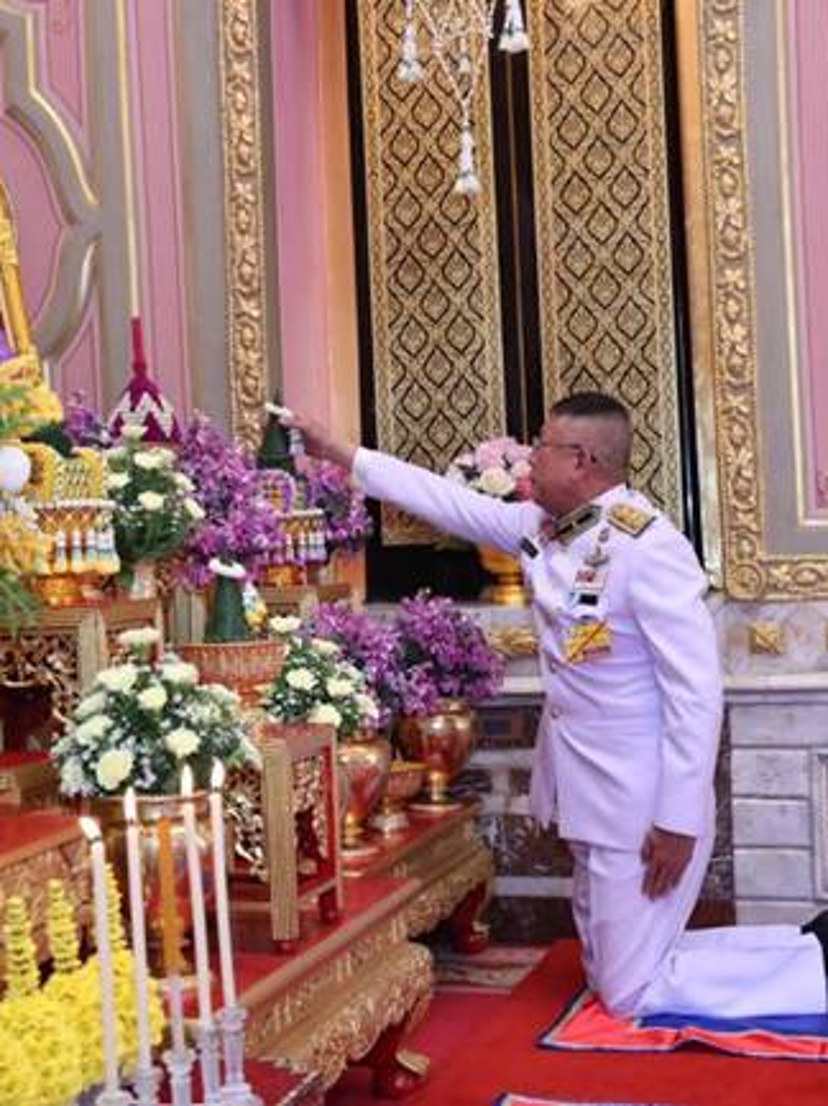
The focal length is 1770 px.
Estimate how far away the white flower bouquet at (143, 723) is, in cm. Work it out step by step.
Opposite edges: (52, 749), (257, 749)
Actual size ≈ 35.9 cm
Size in the image = 257 - 52 = 205 px
Distance = focal length * actual size / size in the image = 1770 * 35.9 / 205 = 310.0 cm
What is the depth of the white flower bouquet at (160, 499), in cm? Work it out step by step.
Opposite edges: (135, 431), (135, 565)
Actual size ≈ 29.0 cm
Size in the image = 565 - 431 = 134 px
Distance = focal length * actual size / size in the image = 1770 * 29.0 / 134 = 383.1 cm
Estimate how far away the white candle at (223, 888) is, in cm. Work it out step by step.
Opposite edges: (214, 762), (228, 1010)
Actual size ≈ 22.7 cm
Size in the image = sqrt((228 - 214)^2 + (1010 - 762)^2) = 248 px
Distance = focal length * actual size / size in the image = 1770 * 22.7 / 248 = 162.0 cm
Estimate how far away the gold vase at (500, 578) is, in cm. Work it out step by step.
Opposite edges: (500, 549), (500, 605)
Actual size ≈ 17.7 cm
Size in the image = 605 - 549 = 56 px
Distance = focal length * actual size / size in the image = 1770 * 17.7 / 56 = 559.4 cm
